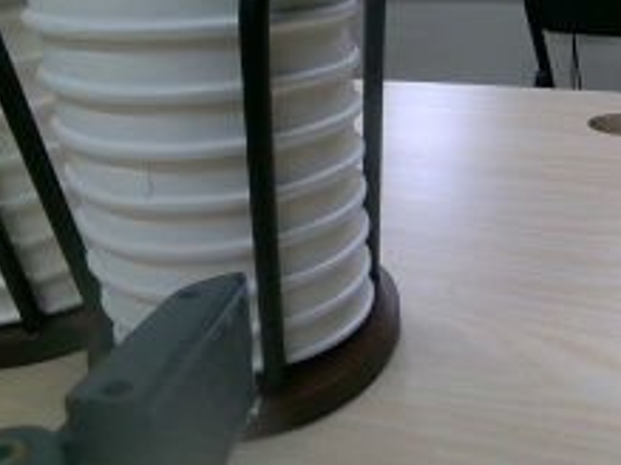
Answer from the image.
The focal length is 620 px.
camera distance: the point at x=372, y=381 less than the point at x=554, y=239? yes
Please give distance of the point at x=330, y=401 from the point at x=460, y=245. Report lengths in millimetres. 116 mm
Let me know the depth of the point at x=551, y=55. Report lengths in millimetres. 1388 mm
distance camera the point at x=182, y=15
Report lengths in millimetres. 145 mm
